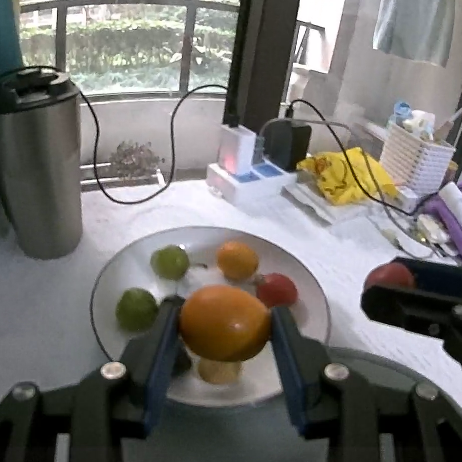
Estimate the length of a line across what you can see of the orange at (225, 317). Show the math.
True size ≈ 3.0 cm
Edge pixels: (222, 362), (228, 285)
Apparent size = √((228 − 222)² + (362 − 285)²) = 77 px
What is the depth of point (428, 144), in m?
0.374
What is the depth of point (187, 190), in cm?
40.2
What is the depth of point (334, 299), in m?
0.273
